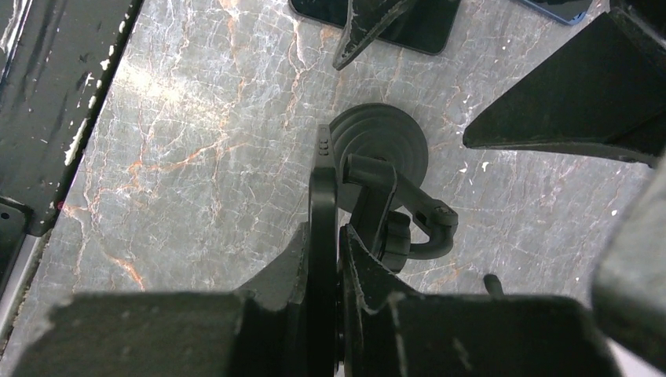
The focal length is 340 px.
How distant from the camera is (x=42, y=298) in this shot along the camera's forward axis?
33.1cm

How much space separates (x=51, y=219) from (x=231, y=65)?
0.22 m

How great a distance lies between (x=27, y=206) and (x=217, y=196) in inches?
6.45

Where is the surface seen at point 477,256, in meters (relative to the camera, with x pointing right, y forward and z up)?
(0.176, 0.407, -0.080)

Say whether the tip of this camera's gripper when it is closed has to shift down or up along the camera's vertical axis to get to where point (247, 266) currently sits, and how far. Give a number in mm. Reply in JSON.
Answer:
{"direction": "down", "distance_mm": 64}

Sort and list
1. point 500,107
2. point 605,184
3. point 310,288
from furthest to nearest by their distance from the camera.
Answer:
point 605,184 → point 500,107 → point 310,288

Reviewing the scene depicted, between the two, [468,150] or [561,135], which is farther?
[468,150]

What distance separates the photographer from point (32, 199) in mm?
299

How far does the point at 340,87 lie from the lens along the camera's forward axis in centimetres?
31.2

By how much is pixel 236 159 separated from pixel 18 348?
0.982 feet

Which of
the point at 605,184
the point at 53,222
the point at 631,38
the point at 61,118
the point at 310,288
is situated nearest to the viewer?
the point at 310,288

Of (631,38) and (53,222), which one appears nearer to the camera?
(631,38)

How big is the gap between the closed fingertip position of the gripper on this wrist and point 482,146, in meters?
0.09

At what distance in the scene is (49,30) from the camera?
25.9cm

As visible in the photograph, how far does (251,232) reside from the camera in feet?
1.14

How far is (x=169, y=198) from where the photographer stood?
12.58 inches

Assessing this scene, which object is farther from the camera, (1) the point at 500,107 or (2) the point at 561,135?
(1) the point at 500,107

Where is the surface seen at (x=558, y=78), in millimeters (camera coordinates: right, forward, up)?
(94, 139, 46)

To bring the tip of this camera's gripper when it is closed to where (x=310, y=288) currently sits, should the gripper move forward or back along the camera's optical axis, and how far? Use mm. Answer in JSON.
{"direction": "back", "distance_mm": 64}

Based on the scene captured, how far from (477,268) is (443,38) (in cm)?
26.7

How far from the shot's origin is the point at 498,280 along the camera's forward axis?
41.0 cm

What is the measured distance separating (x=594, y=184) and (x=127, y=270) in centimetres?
52.9

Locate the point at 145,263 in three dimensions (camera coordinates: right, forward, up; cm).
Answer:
(-18.6, 33.7, -7.4)

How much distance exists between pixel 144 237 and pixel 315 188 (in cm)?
30.2

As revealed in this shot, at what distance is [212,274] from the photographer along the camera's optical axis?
0.35 m

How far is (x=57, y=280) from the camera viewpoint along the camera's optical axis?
0.33 metres

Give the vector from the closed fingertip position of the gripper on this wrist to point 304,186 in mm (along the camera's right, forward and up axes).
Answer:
(-25, 189, 20)
